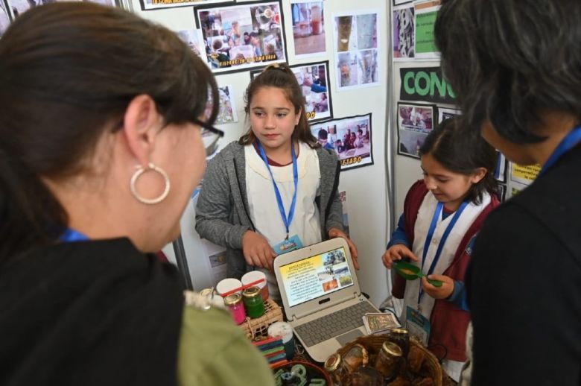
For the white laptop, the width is 0.22m.
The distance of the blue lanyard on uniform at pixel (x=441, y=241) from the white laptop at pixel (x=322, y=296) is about 0.38m.
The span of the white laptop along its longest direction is 0.31m.
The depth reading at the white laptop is 1.50m.
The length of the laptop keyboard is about 0.22m.
